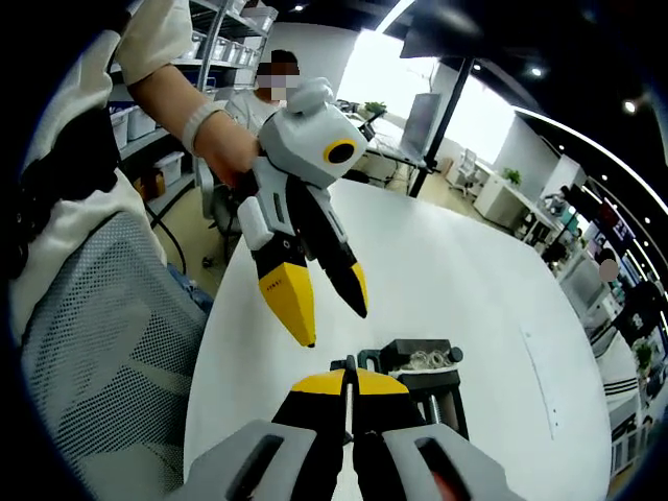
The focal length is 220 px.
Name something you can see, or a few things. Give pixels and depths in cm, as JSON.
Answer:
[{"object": "vise", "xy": [423, 360], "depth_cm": 21.3}]

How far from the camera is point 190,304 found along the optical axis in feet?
0.686

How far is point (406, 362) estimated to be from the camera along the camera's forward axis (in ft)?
0.708

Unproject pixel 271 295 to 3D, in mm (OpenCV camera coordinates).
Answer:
(-42, 18, 123)

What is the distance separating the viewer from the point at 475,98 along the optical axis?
9.869 ft

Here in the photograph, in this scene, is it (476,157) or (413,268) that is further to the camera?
(476,157)

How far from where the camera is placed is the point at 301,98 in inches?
4.82

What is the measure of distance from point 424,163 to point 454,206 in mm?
3096

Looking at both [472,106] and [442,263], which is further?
[472,106]

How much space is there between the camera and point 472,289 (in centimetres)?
41.1

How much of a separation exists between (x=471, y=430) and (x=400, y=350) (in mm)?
172

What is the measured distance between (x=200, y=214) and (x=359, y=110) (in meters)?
2.522

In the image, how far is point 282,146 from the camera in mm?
137

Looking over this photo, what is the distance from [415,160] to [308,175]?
58.3cm

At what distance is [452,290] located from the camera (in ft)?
1.275

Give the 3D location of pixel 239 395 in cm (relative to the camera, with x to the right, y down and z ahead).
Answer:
(-10.6, 13.2, 17.8)

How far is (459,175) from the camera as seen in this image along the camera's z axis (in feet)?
12.624
